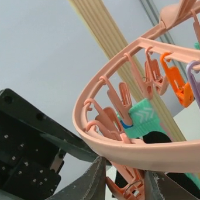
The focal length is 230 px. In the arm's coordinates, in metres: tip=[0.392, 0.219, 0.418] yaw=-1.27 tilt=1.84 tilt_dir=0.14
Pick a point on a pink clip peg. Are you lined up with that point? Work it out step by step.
Pink clip peg: at (127, 192)
Going straight down, the gripper lands at: (130, 165)
Offset right in the image ≈ -0.012 m
Offset up in the image ≈ -0.004 m
Image right, in the arm's axes = (cos(yaw), sin(yaw)) = (cos(-1.27), sin(-1.27)) = (0.296, -0.955)
Image up, in the arm's axes = (-sin(yaw), cos(yaw)) = (0.955, 0.296)
Move = offset right * image right + offset up * image up = -0.012 * (0.296, -0.955) + (-0.004) * (0.955, 0.296) = (-0.007, 0.010) m
Target = tip + move = (0.392, 0.219) + (-0.007, 0.010) = (0.385, 0.229) m
Length of the move = sqrt((-0.007)^2 + 0.010^2) = 0.012 m
Lined up (within 0.02 m)? 0.012 < 0.02, so yes
